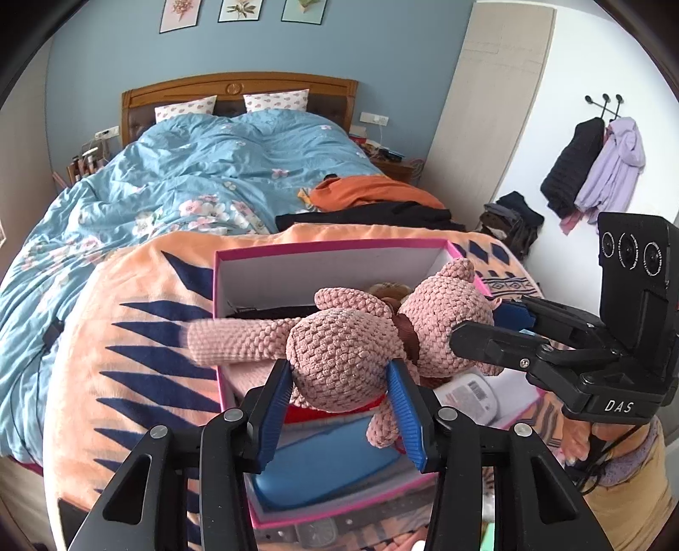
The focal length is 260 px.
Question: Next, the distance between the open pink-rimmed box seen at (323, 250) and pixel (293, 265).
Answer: Around 36 mm

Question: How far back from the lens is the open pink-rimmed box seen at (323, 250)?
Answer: Around 283 mm

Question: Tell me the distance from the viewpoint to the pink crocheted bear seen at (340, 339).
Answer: Around 108 mm

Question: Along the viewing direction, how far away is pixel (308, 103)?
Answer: Around 1463 mm

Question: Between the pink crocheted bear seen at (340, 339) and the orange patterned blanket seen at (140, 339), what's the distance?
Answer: Around 301 mm

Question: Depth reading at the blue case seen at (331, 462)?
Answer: Around 194 mm

